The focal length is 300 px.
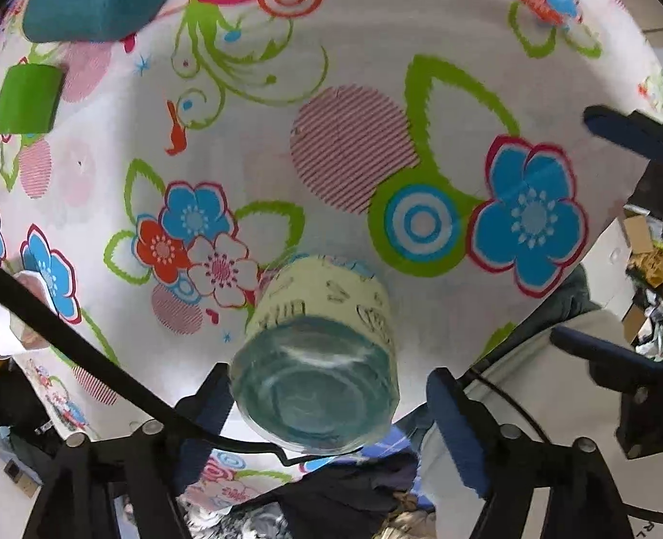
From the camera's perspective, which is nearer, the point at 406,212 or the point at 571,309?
the point at 406,212

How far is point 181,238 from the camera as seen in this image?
14.6 centimetres

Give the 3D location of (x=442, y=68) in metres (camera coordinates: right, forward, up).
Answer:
(0.053, 0.110, 0.097)

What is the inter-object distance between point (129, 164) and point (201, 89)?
2.31 inches

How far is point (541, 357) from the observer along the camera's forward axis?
0.828 ft

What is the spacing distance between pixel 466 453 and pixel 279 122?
14.9 cm

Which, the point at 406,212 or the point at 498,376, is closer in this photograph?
the point at 406,212

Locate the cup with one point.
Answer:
(320, 353)

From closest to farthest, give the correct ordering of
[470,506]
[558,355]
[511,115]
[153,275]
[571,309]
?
[511,115]
[153,275]
[470,506]
[558,355]
[571,309]

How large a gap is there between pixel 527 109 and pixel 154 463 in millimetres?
208

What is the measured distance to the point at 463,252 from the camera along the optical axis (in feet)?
0.468

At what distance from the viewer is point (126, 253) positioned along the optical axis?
0.150 meters

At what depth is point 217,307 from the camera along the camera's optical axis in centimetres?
16.0

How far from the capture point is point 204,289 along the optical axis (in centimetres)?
15.6

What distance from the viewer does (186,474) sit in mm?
63

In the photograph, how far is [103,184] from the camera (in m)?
0.134

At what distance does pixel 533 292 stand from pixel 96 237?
27.6 cm

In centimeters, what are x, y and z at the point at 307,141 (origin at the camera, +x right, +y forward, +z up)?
(-1.1, 12.8, 5.9)
